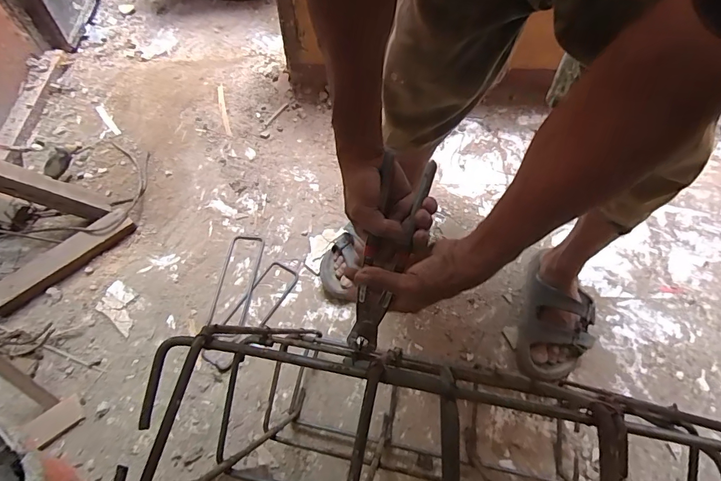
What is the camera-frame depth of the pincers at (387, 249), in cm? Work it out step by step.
Edge pixels: (392, 153), (353, 349)
Real size parallel to the image plane ≈ 22.1 cm
Size in the image = √((392 - 353)² + (349 - 153)²) = 200 px
Focal length ≈ 410 px
Depth = focal length × real size / size in the image = 410 × 22.1 / 200 = 45.3 cm
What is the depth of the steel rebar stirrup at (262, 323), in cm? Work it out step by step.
Edge pixels: (279, 262), (202, 360)
Real size parallel to the image plane ≈ 25.8 cm
Size in the image = √((279 - 202)² + (360 - 262)²) = 125 px
Depth = focal length × real size / size in the image = 410 × 25.8 / 125 = 84.6 cm
